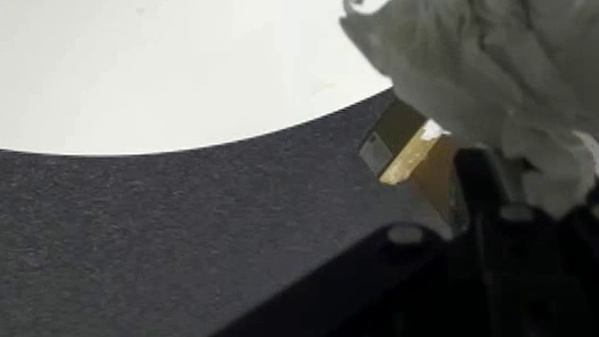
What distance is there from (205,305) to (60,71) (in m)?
2.36

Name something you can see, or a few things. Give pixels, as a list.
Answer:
- crumpled paper (528, 39)

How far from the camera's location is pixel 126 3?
72.0 cm

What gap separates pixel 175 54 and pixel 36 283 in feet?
5.72

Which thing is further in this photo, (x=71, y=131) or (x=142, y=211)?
(x=142, y=211)

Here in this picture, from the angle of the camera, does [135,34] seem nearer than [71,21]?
No

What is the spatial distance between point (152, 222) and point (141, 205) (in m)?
0.11

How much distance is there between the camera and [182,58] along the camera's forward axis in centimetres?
81.2

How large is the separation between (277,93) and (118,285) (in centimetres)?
180.8

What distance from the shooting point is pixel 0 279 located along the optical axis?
2.27m

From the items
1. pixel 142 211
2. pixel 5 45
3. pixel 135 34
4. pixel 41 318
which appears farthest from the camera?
pixel 41 318

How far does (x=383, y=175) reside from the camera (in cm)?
261.9

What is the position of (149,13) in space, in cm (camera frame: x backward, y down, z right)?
(-74.1, -14.7, -14.1)

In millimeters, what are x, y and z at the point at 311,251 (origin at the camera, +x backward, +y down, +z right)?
(-3147, 325, 53)

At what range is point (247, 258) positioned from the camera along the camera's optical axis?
2.91m

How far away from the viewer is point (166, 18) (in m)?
0.76

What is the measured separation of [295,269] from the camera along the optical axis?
318.3 cm

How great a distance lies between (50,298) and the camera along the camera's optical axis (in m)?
2.46
